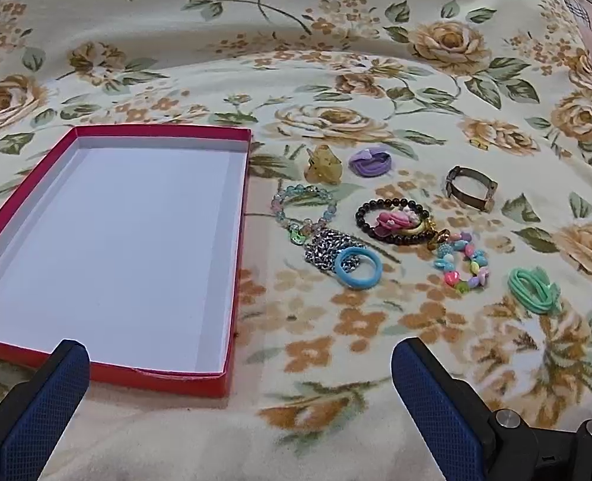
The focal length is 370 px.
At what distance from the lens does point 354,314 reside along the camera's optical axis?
235 millimetres

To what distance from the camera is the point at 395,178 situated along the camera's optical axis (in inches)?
14.77

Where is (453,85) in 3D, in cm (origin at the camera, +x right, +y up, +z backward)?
(31.3, 29.3, -61.4)

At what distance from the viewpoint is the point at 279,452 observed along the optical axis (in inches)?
6.20

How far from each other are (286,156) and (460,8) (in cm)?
59.5

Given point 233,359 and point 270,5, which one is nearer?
point 233,359

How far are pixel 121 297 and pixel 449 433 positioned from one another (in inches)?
8.91

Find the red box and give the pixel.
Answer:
(98, 357)

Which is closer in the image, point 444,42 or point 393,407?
point 393,407

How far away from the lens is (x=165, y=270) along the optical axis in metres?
0.258

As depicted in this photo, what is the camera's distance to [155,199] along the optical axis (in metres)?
0.318

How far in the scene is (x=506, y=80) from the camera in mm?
615

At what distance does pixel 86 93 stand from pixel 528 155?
69.6 centimetres

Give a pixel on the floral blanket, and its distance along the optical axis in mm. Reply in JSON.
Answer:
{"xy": [177, 28], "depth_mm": 521}

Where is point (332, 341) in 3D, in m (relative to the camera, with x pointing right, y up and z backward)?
(0.023, -0.062, -0.219)

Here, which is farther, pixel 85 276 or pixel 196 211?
pixel 196 211

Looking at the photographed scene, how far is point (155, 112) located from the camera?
0.456m

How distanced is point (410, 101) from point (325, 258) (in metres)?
0.385

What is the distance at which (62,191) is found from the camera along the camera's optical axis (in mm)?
310
